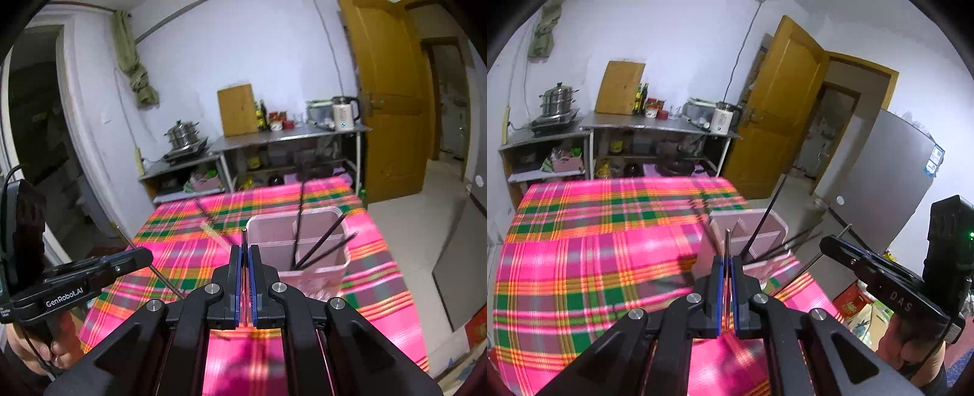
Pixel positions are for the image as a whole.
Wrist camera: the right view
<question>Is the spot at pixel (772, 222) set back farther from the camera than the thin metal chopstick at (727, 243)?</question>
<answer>Yes.</answer>
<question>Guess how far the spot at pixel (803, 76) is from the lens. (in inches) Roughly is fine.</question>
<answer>53 in.</answer>
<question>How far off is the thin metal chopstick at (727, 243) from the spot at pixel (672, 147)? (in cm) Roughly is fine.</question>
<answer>155 cm.</answer>
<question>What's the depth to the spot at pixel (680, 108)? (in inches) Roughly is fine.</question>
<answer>56 in.</answer>
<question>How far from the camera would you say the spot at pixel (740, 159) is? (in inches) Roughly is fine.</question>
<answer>66 in.</answer>
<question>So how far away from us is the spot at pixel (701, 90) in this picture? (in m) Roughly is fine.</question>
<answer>1.41 m.</answer>
